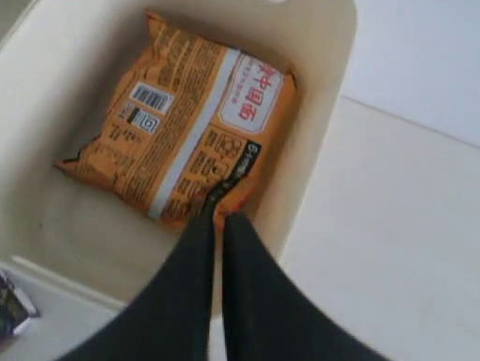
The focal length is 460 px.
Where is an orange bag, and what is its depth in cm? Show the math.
Pixel: (197, 111)
Opposite edges: (140, 209), (226, 47)
Span in the image = sqrt((226 - 140)**2 + (209 - 47)**2) = 183 px
Actual span ~ 13.3 cm
Distance from the camera = focal length * actual span / span in the image = 460 * 13.3 / 183 = 33.4 cm
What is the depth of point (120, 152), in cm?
32.4
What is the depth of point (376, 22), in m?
0.335
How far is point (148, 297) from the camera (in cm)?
7.7
